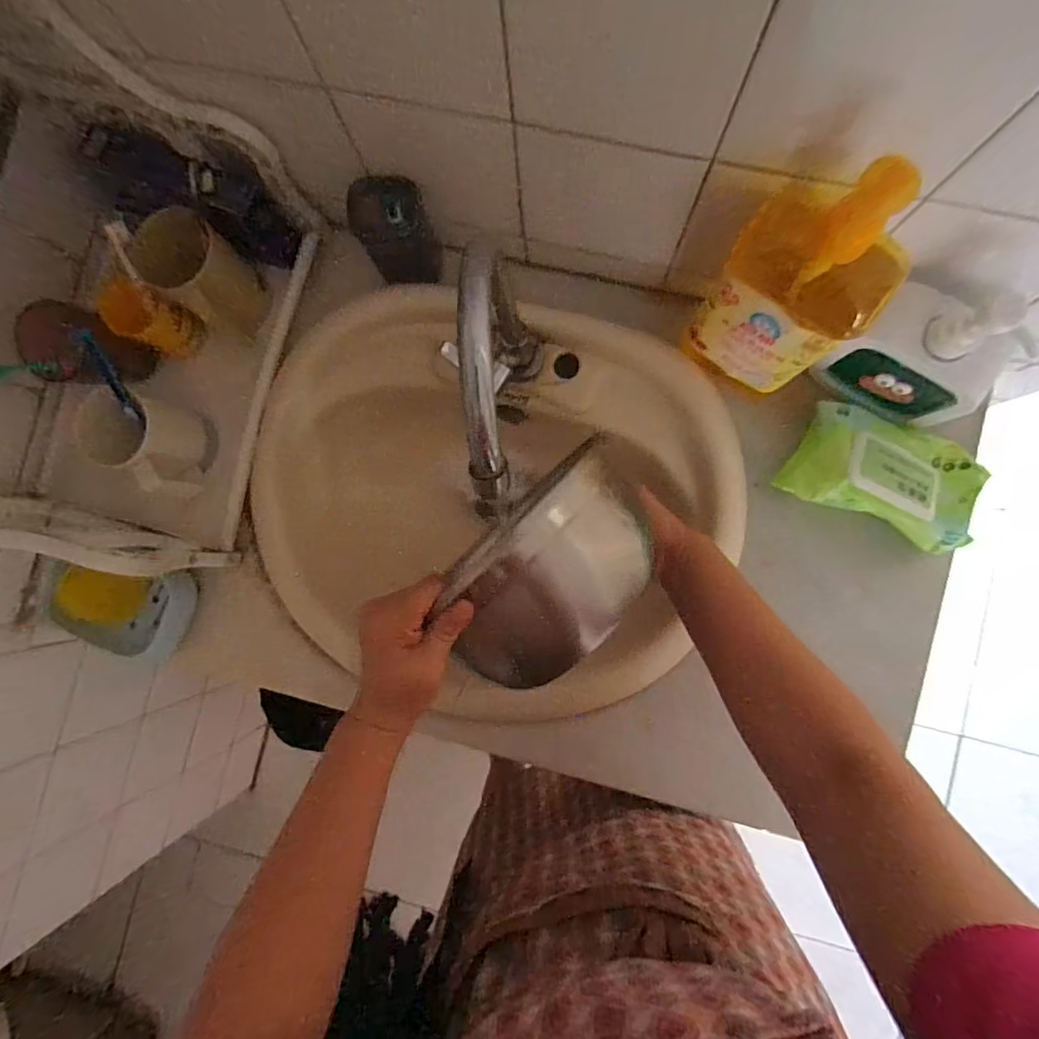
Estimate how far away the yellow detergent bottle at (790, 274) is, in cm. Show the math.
Endpoints: (904, 157), (730, 382)
True size ~ 22.5 cm
Size in the image = sqrt((904 - 730)**2 + (382 - 157)**2) = 284 px
Focal length ~ 530 px
Depth = focal length * true size / size in the image = 530 * 22.5 / 284 = 42.0 cm
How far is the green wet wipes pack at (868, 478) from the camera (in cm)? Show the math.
Endpoints: (784, 463), (971, 542)
True size ~ 19.5 cm
Size in the image = sqrt((971 - 784)**2 + (542 - 463)**2) = 203 px
Depth = focal length * true size / size in the image = 530 * 19.5 / 203 = 50.9 cm
